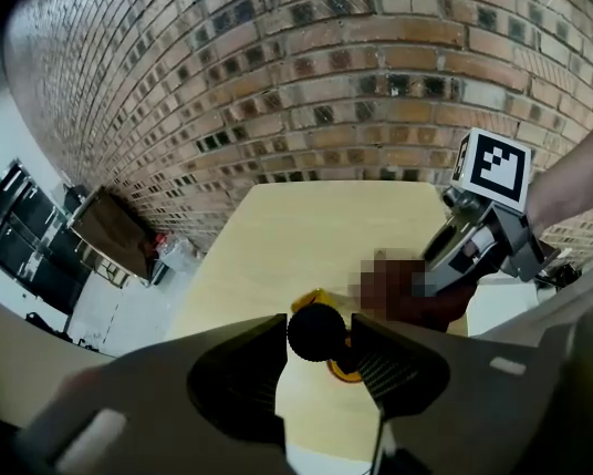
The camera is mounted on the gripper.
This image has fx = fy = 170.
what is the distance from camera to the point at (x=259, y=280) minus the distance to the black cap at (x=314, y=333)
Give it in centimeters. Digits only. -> 26.3
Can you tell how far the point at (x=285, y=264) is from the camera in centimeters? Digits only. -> 35.6
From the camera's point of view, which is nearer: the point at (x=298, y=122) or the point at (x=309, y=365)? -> point at (x=309, y=365)
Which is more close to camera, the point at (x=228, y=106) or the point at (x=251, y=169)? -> point at (x=228, y=106)
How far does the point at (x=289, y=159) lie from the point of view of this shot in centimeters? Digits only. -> 48.9
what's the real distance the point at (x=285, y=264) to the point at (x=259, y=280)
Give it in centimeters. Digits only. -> 6.7
